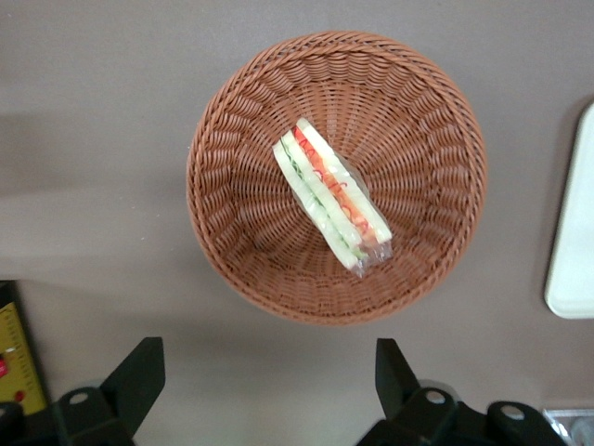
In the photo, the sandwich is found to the right of the gripper.
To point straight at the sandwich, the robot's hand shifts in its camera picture up.
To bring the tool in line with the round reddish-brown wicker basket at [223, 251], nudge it left.
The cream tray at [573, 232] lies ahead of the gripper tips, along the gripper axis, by 0.258 m.
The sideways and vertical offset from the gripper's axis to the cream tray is 0.335 m right and 0.004 m up.
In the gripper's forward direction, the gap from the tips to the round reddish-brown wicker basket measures 0.219 m.
